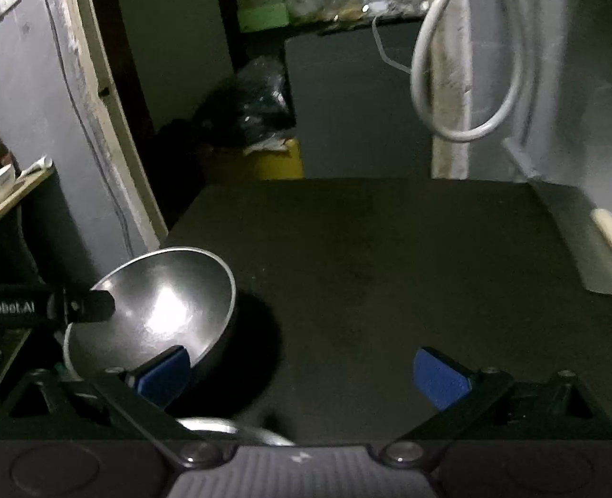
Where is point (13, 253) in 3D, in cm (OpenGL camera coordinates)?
(-89.6, -0.5, -80.3)

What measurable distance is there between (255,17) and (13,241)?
4.959ft

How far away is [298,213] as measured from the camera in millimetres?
369

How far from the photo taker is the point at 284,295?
27.8cm

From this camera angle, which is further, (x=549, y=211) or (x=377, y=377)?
(x=549, y=211)

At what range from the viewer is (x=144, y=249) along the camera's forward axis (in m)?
0.914

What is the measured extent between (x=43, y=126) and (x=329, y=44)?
803mm

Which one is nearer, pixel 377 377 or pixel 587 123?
pixel 377 377

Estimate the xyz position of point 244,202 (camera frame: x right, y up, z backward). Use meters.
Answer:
(-0.071, 0.054, -0.404)

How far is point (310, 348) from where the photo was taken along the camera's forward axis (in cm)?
23.5

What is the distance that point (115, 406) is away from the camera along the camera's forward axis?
0.066m

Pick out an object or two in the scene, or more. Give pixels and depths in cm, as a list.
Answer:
- dark table [392, 257]: 29.5 cm
- shiny steel bowl [159, 305]: 25.4 cm

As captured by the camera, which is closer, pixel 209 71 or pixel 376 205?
pixel 376 205

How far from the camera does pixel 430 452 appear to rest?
0.052m

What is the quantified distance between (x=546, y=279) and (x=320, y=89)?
2.860ft

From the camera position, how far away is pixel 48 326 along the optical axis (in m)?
0.139

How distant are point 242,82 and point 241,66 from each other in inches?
10.61

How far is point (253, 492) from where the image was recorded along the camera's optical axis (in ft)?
0.142
